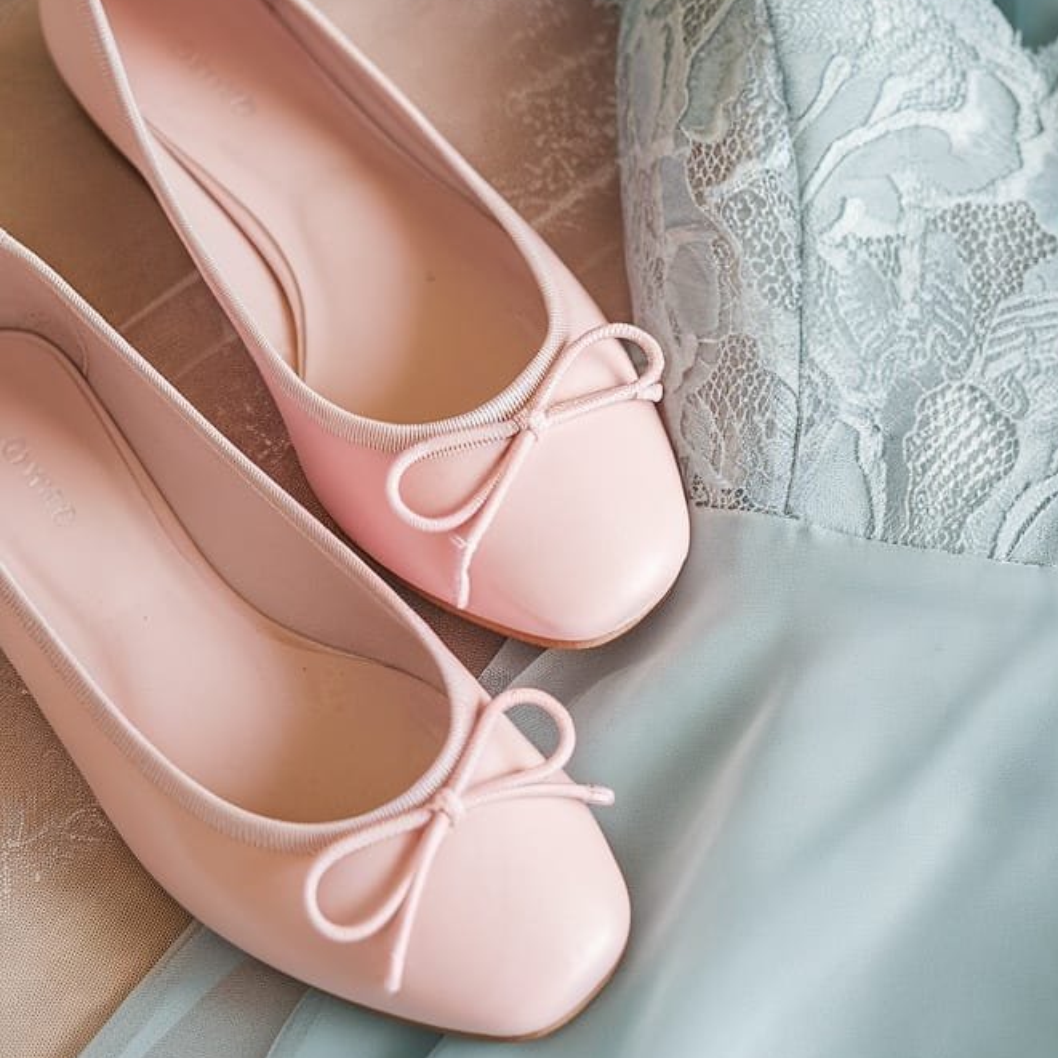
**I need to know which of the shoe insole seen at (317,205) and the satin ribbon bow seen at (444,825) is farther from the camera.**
the shoe insole

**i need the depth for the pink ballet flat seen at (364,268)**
65.3 cm

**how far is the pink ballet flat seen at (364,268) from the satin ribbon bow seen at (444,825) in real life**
17.0 cm

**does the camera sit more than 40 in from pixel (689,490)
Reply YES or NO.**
NO

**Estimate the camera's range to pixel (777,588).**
58.0 cm

